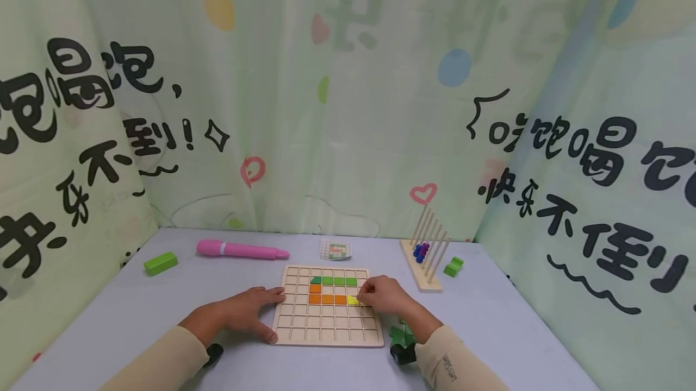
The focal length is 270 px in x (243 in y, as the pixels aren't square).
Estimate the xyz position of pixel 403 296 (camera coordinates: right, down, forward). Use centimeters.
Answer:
(12.6, 21.9, 51.4)

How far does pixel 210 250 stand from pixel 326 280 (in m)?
0.308

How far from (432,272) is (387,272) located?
0.371 ft

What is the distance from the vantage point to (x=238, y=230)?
0.796m

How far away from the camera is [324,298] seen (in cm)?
61.0

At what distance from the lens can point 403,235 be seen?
2.799 ft

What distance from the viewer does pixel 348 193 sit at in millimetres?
776

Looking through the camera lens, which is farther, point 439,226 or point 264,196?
point 264,196

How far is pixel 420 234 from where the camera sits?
76.4 cm

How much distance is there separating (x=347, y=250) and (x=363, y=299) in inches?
8.59

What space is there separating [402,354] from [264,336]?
0.834 ft

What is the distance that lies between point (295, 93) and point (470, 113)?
1.481 feet

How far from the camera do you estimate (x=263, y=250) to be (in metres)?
0.714

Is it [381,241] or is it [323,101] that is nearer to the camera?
[323,101]

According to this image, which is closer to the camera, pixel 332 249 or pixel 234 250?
pixel 234 250

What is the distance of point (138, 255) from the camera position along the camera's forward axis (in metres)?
0.664

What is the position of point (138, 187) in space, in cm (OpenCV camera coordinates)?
(-48.6, -2.2, 64.3)

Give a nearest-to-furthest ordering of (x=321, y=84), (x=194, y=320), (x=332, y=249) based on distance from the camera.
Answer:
(x=194, y=320) → (x=321, y=84) → (x=332, y=249)

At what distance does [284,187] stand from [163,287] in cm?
37.5

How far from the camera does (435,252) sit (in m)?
0.662

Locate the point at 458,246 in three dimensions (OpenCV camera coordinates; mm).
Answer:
(391, 187, 868)

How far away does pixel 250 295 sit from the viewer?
0.514 m

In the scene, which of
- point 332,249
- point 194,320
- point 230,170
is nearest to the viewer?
point 194,320
